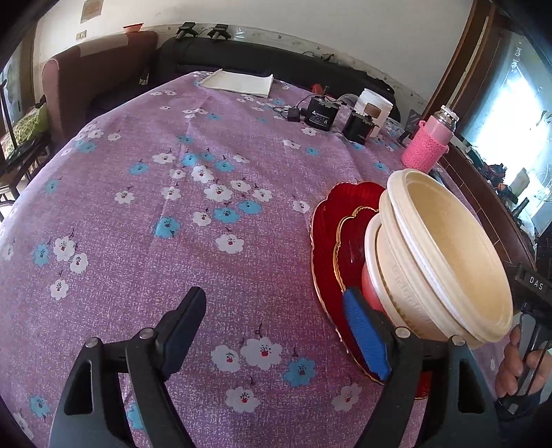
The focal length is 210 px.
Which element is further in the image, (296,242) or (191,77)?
(191,77)

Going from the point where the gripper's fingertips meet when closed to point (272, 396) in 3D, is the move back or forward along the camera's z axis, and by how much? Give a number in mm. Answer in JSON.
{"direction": "back", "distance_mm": 28}

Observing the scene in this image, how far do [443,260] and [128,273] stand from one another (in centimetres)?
18.8

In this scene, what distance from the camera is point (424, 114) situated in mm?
1185

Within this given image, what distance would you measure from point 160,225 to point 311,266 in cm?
13.0

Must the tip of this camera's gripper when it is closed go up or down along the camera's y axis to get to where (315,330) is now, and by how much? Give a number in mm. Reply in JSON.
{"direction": "down", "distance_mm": 37}

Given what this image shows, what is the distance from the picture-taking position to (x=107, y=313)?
0.333 feet

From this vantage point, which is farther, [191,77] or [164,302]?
[191,77]

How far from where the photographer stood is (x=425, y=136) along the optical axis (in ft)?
1.118

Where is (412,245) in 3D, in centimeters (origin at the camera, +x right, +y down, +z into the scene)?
(6.5, 0.6, 8.5)

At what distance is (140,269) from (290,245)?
12.4cm

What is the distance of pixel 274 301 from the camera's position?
14.7cm

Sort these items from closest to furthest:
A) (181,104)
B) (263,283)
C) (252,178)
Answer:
(263,283)
(252,178)
(181,104)

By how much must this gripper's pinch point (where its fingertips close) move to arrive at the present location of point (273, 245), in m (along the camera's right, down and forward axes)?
(-0.001, -0.023, 0.047)

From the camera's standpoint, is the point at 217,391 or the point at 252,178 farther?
the point at 252,178

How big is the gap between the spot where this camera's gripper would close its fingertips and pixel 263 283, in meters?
0.025

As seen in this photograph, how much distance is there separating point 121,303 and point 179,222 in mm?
82

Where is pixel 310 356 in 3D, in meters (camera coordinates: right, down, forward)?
(0.025, 0.086, 0.127)

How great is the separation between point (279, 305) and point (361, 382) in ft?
0.292

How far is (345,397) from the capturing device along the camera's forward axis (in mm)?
110

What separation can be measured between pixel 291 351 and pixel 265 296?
44mm

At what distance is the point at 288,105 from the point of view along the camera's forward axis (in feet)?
1.361

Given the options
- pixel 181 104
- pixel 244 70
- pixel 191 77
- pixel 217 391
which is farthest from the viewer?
pixel 244 70

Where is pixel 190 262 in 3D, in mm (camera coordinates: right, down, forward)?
(-62, 22, 146)

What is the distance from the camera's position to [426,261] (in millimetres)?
76

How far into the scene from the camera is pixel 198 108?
1.008 ft

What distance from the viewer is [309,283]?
0.164 metres
